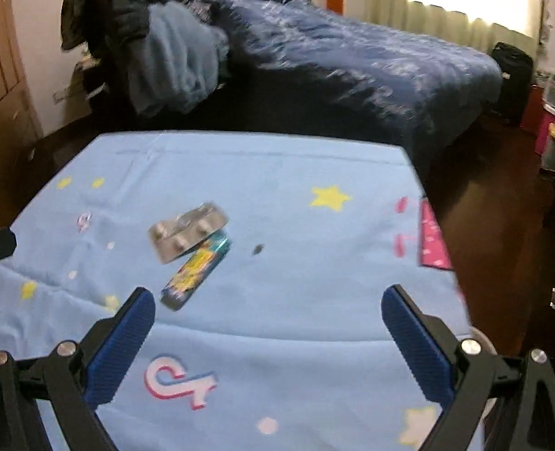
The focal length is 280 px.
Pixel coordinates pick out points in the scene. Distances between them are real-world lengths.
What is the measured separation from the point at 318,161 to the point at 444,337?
327 millimetres

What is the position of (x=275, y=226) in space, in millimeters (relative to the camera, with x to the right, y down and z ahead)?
(-2, 1, 286)

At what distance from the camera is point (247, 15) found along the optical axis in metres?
0.732

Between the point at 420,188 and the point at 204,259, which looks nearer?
the point at 204,259

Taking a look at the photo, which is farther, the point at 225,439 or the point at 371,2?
the point at 371,2

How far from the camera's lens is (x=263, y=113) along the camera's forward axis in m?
0.850

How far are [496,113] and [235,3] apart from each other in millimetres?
2464

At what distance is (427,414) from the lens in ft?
0.492

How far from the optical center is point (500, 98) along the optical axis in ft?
5.700

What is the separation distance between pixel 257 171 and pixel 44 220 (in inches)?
12.22

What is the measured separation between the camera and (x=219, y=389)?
0.172 metres

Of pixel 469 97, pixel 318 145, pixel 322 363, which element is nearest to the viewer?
pixel 322 363

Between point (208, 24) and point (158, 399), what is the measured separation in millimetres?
1012

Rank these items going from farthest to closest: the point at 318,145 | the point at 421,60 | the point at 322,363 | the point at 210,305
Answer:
the point at 421,60 > the point at 318,145 > the point at 210,305 > the point at 322,363

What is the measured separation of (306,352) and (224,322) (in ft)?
0.224

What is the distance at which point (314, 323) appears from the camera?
21.1 cm

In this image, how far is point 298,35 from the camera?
809 millimetres

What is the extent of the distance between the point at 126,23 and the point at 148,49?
10.6 cm

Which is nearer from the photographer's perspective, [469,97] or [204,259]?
[204,259]

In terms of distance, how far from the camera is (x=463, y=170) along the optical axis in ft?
4.041

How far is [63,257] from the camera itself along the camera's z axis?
0.816 feet

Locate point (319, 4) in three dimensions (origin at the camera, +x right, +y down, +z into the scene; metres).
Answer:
(0.493, -2.450, 2.399)

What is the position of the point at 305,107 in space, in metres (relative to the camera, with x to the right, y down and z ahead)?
(0.076, -0.315, 0.706)
